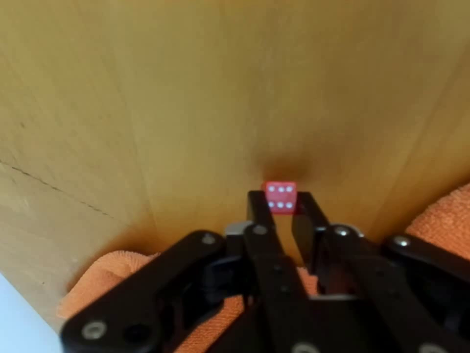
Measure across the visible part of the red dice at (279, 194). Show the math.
Physical size: about 1.6 cm
Opposite edges: (279, 214), (280, 181)
Size in pixels = sqrt((280 - 279)^2 + (214 - 181)^2) = 33 px
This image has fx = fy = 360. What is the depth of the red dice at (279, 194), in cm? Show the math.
Depth = focal length * physical size / size in pixels = 360 * 1.6 / 33 = 17.5 cm
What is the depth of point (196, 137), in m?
0.165
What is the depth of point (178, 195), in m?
0.198
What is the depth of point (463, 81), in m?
0.131
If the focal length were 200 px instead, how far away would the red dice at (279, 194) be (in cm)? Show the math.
Depth = focal length * physical size / size in pixels = 200 * 1.6 / 33 = 9.7 cm
